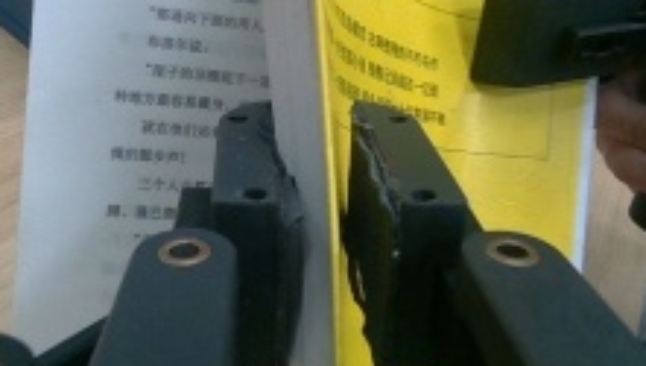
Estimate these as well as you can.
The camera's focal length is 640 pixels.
### How far is the spot at pixel (54,229) to the spot at pixel (638,36)? [inches] Roughly is fine. Answer in a sentence.
Measured point to point, the spot at pixel (54,229) and the spot at pixel (638,36) are 6 in apart.

### Please report the distance between the lens and the spot at pixel (638,36). [inches] Roughly is fine. Answer in a sentence.
The spot at pixel (638,36) has a depth from the camera of 7 in.

### I'd like to know the distance between the spot at pixel (100,168) and the spot at pixel (264,139). [inches] Roughly is fine. Answer in a sentence.
Taking depth into account, the spot at pixel (100,168) and the spot at pixel (264,139) are 2 in apart.

### Identify the one closer to the camera: the spot at pixel (264,139) or the spot at pixel (100,168). Answer in a sentence.
Between the spot at pixel (264,139) and the spot at pixel (100,168), the one more in the foreground is the spot at pixel (264,139).

